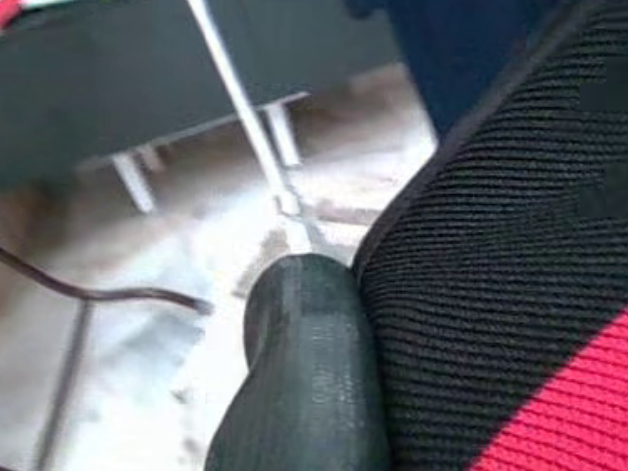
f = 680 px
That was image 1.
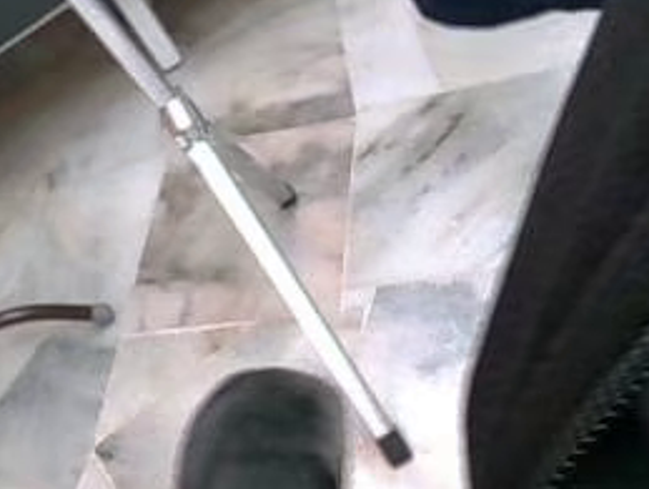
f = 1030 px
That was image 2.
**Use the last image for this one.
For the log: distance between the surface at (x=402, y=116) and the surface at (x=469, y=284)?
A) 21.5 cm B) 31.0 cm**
B

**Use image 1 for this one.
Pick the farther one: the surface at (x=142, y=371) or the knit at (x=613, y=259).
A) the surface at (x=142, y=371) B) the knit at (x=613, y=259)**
A

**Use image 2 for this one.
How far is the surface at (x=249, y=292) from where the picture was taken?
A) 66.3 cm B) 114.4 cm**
B

